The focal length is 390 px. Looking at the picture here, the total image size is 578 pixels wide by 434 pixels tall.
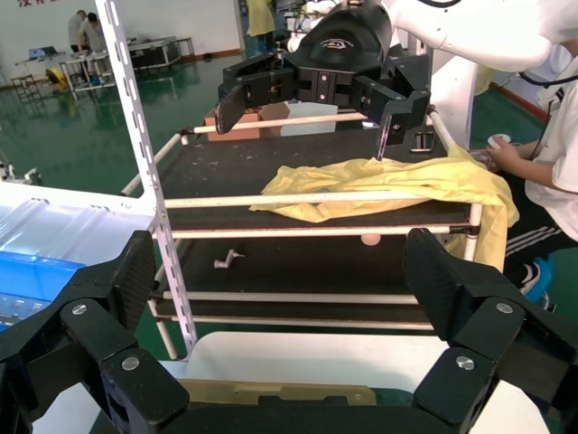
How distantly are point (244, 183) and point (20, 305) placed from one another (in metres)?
0.982

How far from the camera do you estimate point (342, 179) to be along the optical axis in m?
1.277

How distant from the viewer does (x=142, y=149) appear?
1.943 feet

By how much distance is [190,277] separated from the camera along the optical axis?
146.9 centimetres

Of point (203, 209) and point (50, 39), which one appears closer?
point (203, 209)

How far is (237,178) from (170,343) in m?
0.647

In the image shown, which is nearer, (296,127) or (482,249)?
(482,249)

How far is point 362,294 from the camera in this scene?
4.496 ft

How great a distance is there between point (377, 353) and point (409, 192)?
0.501m

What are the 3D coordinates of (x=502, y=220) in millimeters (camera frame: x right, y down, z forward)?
(548, 8, 1059)

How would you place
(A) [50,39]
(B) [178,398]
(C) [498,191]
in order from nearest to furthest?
(B) [178,398]
(C) [498,191]
(A) [50,39]

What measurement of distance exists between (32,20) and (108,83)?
137.0 cm

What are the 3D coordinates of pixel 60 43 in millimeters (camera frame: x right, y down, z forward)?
(-3442, -2617, 5645)

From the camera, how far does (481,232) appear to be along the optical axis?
3.633 feet

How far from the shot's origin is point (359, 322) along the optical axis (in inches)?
51.37

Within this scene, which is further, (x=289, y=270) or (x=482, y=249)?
(x=289, y=270)

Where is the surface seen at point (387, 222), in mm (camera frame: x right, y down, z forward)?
(274, 17, 1129)

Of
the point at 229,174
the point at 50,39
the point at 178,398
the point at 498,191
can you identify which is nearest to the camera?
the point at 178,398

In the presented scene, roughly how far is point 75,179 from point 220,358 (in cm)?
325.0

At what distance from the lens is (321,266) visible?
150.6 centimetres

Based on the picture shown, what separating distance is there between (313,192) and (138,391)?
45.51 inches

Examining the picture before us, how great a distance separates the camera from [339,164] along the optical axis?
4.543 ft

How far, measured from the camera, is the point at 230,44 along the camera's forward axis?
20.284 ft
